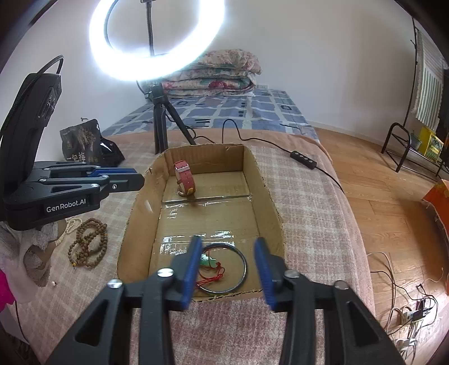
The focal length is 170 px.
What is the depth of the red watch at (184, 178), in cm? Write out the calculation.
Actual size ~ 5.8 cm
Edges: (181, 160), (187, 195)
Size in the image = sqrt((187 - 181)**2 + (195 - 160)**2) = 36 px
Depth = focal length * actual size / size in the image = 170 * 5.8 / 36 = 27.4 cm
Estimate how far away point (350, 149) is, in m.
1.132
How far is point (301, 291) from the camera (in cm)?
6.2
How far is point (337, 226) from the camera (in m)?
0.242
